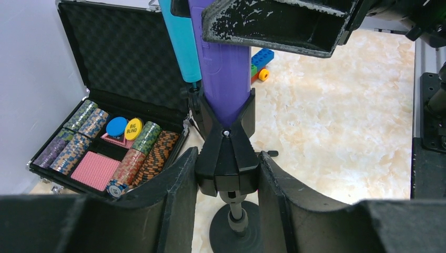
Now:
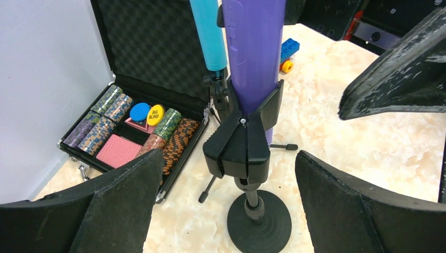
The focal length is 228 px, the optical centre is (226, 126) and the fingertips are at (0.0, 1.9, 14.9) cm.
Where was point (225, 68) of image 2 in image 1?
[201, 80]
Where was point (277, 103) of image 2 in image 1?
[253, 112]
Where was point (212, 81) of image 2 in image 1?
[190, 93]
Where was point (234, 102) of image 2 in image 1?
[211, 115]
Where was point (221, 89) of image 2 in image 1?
[198, 101]
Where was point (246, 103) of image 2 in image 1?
[224, 114]
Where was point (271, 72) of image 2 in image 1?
[244, 84]
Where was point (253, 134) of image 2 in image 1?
[238, 144]
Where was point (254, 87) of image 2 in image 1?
[228, 99]
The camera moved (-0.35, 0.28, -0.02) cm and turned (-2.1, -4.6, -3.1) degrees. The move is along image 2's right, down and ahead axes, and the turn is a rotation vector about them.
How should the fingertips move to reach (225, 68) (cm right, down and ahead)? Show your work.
In image 1: (201, 80)
Lens distortion: small
Corrected for the turn = (201, 80) rotated by (2.1, 4.6, 3.1) degrees = (222, 71)
Disparity in x = 222 - 225 = -3 px, too small to triangulate
Depth by eye ≈ 33.9 cm
Right of the camera = (x - centre x) · depth / focal length = (225 - 226) · 33.9 / 228 = -0.1 cm
Down from the camera = (y - centre y) · depth / focal length = (68 - 126) · 33.9 / 228 = -8.6 cm
From the fingertips = (right, down, depth) - fingertips = (-0.1, -8.6, 33.9) - (0.0, 1.9, 14.9) = (-0.1, -10.5, 19.0) cm
Would closing now pinch that exact spot? no
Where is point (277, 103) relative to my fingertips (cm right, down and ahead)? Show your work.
In image 1: (253, 112)
Lens distortion: small
Corrected for the turn = (253, 112) rotated by (2.1, 4.6, 3.1) degrees = (273, 105)
Disparity in x = 273 - 277 = -4 px, too small to triangulate
Depth by eye ≈ 17.1 cm
Right of the camera = (x - centre x) · depth / focal length = (277 - 226) · 17.1 / 228 = 3.8 cm
Down from the camera = (y - centre y) · depth / focal length = (103 - 126) · 17.1 / 228 = -1.7 cm
From the fingertips = (right, down, depth) - fingertips = (3.8, -1.7, 17.1) - (0.0, 1.9, 14.9) = (3.8, -3.6, 2.2) cm
Would closing now pinch that exact spot? no
